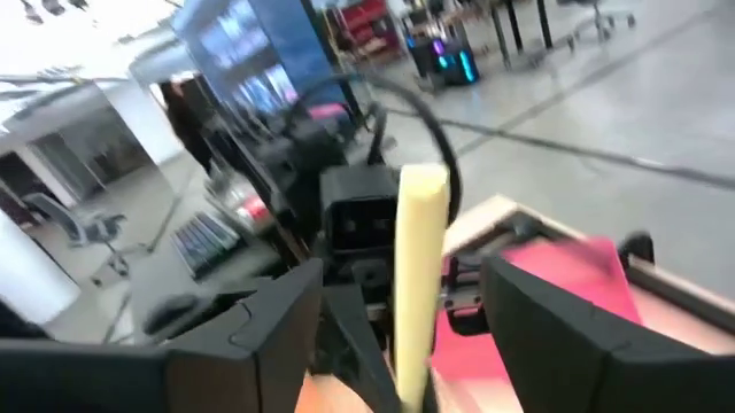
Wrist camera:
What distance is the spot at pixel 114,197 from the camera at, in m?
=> 4.93 m.
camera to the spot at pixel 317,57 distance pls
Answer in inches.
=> 30 in.
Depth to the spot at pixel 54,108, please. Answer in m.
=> 4.35 m.
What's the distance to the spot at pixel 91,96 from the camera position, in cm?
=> 454 cm.
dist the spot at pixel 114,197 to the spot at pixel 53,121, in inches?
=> 44 in.
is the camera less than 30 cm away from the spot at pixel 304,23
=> Nope.
